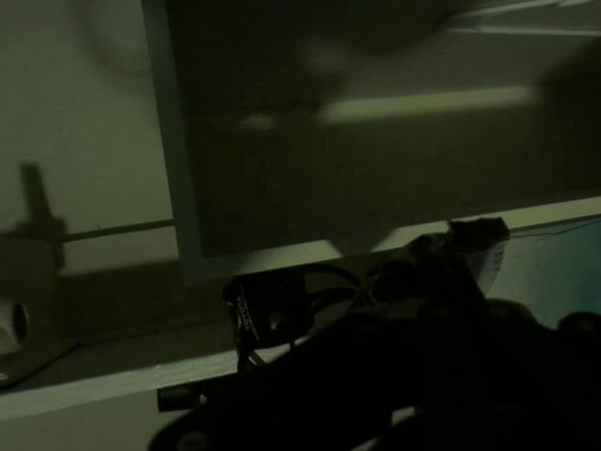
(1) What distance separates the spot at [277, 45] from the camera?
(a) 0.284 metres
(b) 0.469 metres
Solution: b
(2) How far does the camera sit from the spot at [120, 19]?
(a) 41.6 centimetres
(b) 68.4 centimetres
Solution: b
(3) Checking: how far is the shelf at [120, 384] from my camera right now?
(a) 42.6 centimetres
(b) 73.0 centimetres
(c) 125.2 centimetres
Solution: a
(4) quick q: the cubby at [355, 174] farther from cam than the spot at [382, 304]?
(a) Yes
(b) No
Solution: a
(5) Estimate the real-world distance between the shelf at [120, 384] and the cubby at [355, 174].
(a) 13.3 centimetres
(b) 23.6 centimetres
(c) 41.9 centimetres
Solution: c
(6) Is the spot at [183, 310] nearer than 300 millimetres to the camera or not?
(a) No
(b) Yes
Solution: a
